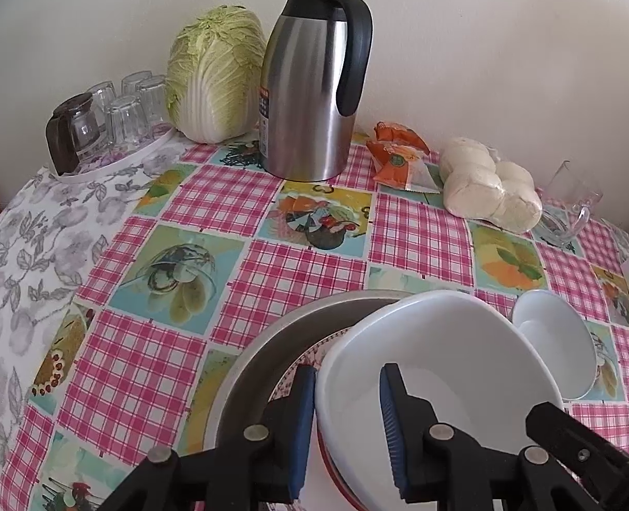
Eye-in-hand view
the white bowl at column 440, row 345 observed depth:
152mm
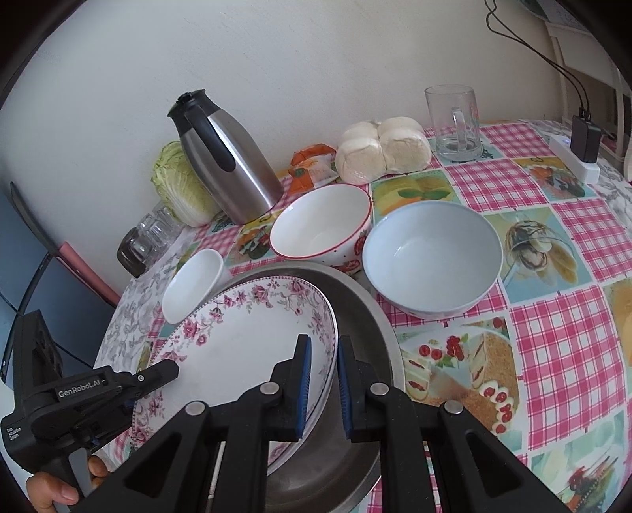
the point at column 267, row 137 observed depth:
504mm
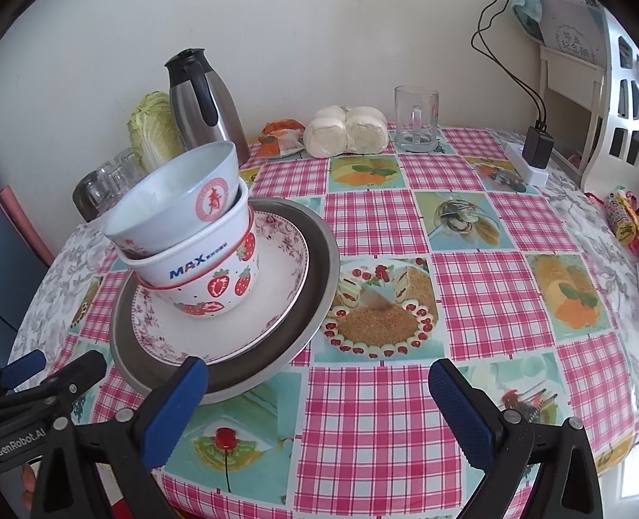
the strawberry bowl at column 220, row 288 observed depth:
182mm
